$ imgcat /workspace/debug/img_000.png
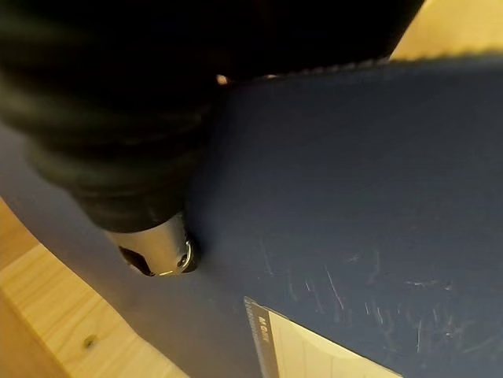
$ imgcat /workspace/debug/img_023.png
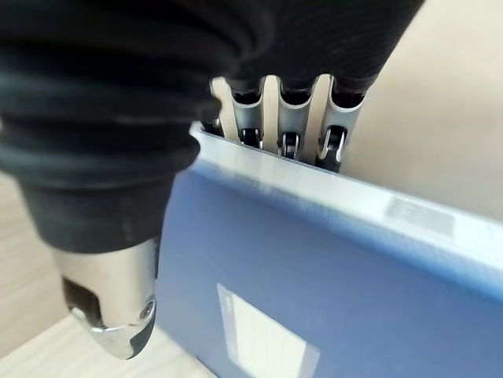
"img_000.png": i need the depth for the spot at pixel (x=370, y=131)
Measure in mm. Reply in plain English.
The spot at pixel (x=370, y=131) sits about 56 millimetres away.
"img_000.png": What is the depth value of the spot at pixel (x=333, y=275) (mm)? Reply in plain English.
Maybe 78 millimetres.
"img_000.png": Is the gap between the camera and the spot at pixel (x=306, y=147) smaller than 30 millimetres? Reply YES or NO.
NO.
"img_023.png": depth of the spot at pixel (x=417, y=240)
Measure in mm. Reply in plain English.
It's roughly 72 millimetres from the lens.
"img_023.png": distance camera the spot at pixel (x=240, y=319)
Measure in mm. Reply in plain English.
About 159 millimetres from the camera.
